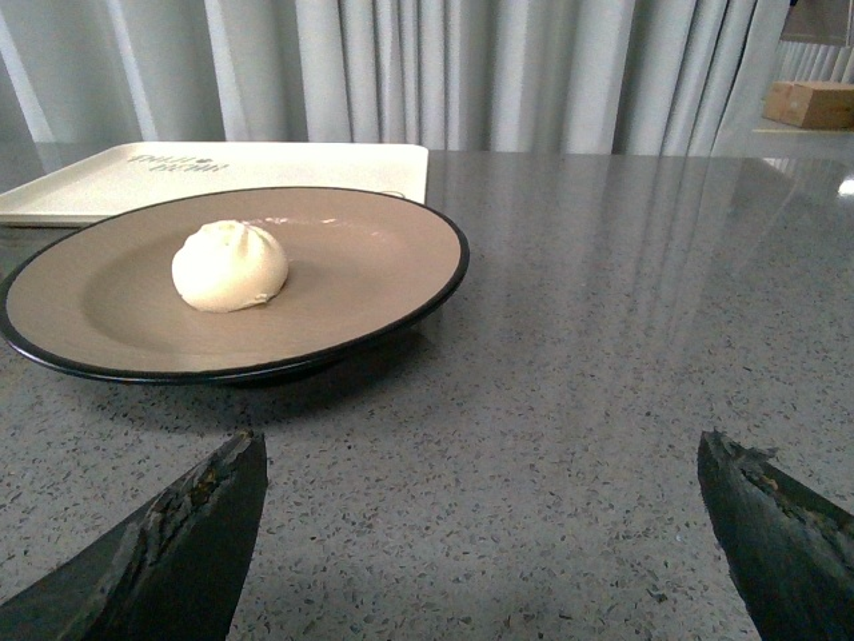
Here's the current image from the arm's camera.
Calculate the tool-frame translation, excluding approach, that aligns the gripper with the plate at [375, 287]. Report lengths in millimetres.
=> 37 millimetres left; 59 millimetres down
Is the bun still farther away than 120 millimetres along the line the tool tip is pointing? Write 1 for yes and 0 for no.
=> 1
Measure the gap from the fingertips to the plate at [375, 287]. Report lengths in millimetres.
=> roughly 201 millimetres
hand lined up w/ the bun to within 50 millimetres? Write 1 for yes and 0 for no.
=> 0
